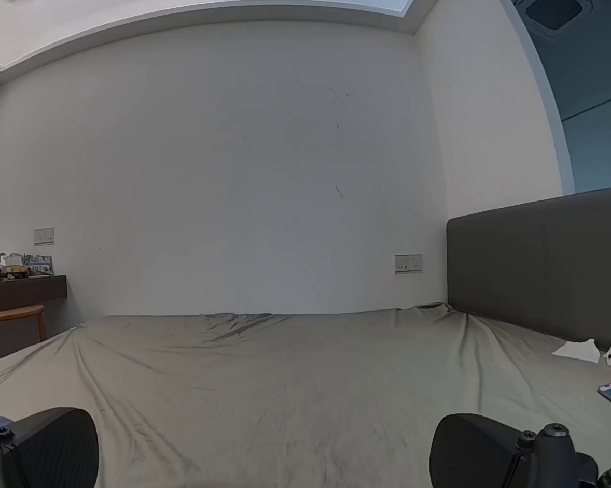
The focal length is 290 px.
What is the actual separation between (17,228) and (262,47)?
1.95m

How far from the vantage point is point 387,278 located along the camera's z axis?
161.0cm

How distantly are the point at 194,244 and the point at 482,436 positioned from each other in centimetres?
154.0

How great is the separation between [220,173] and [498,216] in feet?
4.57

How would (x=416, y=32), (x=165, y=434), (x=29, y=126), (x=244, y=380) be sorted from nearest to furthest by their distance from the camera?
1. (x=165, y=434)
2. (x=244, y=380)
3. (x=29, y=126)
4. (x=416, y=32)

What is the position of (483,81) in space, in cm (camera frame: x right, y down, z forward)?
(93.0, -83.5, 121.0)

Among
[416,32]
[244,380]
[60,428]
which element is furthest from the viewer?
[416,32]

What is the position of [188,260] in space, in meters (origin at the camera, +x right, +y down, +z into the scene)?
(-0.610, 0.084, 1.460)

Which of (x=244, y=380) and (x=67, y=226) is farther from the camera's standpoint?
(x=67, y=226)

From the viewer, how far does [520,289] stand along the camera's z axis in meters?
1.04

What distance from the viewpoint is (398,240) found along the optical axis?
5.338 ft

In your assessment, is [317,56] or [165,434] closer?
[165,434]

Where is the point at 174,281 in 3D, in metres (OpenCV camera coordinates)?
(-0.692, 0.194, 1.445)

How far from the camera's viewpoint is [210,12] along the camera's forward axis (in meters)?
1.43

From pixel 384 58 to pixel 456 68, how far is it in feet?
1.61

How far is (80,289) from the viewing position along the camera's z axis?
1.36 m

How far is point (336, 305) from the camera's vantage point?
1565 mm

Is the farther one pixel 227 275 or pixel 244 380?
pixel 227 275

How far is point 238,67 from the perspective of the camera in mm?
1536

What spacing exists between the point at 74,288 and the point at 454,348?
6.230ft

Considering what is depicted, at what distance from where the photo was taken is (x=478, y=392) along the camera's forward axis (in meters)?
0.55

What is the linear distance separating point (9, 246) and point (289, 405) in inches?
80.75

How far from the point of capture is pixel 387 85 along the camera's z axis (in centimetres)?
166.8
